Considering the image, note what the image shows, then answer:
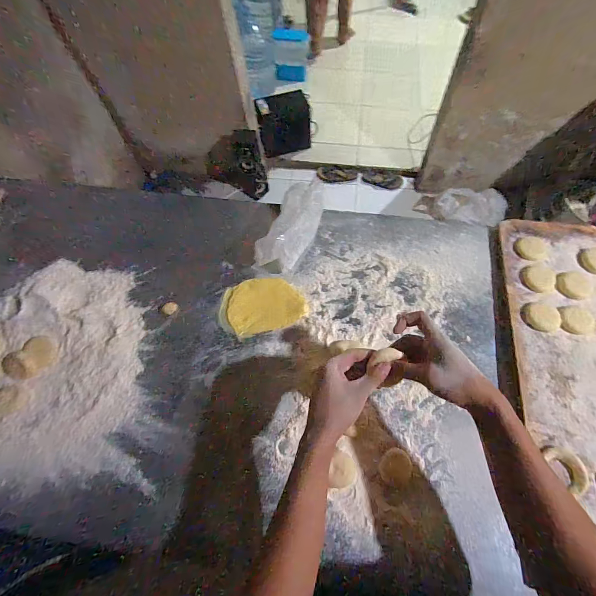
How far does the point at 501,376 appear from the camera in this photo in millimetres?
509

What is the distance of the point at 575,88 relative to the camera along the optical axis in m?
1.338

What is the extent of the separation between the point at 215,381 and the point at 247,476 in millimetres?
159

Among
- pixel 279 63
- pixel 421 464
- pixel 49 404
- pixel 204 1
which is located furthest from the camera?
pixel 279 63

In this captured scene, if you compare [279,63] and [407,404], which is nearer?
[407,404]

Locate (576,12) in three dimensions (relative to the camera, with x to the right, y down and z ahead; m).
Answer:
(1.120, -1.138, 1.226)

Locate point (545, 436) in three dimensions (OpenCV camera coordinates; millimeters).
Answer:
(373, 209, 440)

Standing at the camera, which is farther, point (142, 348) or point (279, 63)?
point (279, 63)

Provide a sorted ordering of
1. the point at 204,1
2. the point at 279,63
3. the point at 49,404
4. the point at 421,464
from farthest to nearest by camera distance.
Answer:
the point at 279,63 → the point at 204,1 → the point at 49,404 → the point at 421,464

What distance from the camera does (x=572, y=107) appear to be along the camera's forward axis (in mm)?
1369

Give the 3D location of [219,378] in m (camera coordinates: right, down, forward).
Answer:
(-0.129, 0.138, 0.551)

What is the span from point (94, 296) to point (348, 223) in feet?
1.670

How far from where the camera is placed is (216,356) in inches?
22.13

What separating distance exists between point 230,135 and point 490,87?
48.98 inches

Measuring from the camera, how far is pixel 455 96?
1517 millimetres

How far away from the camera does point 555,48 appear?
4.272 feet

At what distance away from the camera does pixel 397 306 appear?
23.07 inches

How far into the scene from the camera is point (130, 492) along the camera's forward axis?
481mm

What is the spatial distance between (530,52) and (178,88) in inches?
59.59

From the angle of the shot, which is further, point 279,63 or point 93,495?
point 279,63

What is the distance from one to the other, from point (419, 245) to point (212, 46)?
1.341m

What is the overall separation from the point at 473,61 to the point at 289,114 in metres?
0.980

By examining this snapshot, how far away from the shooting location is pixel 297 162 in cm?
208.5
